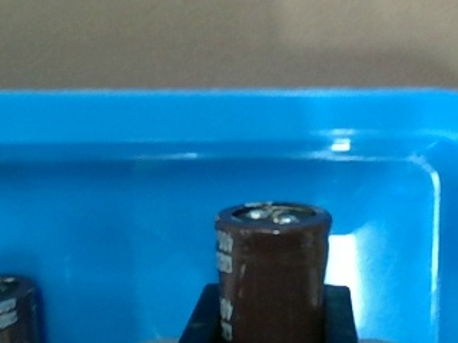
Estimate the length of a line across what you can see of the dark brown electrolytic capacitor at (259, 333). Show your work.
True span ≈ 2.5 cm
Edge pixels: (222, 333), (324, 333)
Span in pixels = 324 - 222 = 102 px
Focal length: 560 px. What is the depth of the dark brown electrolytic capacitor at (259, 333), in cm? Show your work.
Depth = focal length × true span / span in pixels = 560 × 2.5 / 102 = 13.7 cm
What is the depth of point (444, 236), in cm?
19.3
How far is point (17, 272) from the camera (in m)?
0.183
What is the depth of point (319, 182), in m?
0.188
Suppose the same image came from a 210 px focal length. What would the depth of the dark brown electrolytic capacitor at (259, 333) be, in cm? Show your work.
Depth = focal length × true span / span in pixels = 210 × 2.5 / 102 = 5.1 cm
